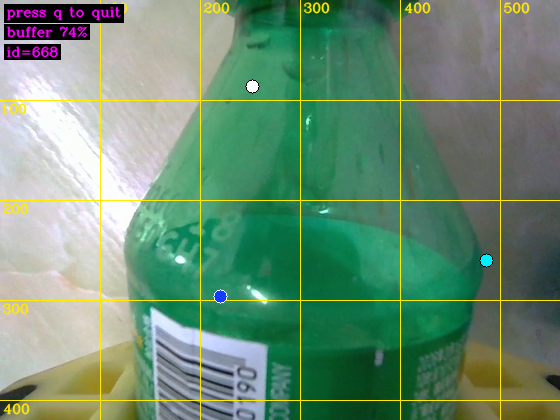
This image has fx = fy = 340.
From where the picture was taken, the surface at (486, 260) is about 10.8 cm away.
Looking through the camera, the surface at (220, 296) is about 4.8 cm away.
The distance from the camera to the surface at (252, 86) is 7.0 cm.
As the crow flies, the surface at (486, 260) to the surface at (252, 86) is 9.1 cm.
